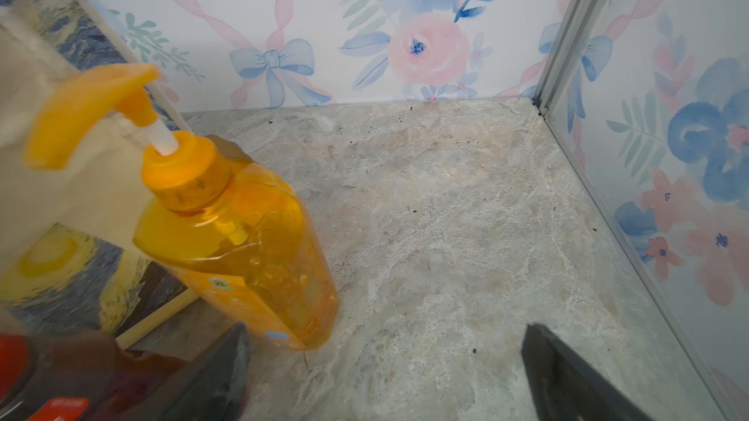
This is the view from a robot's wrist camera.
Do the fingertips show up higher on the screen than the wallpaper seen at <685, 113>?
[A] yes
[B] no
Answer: B
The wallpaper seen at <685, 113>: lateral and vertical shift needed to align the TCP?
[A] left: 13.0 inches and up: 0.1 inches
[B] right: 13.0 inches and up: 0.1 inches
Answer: B
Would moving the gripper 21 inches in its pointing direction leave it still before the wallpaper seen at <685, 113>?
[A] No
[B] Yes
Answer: A
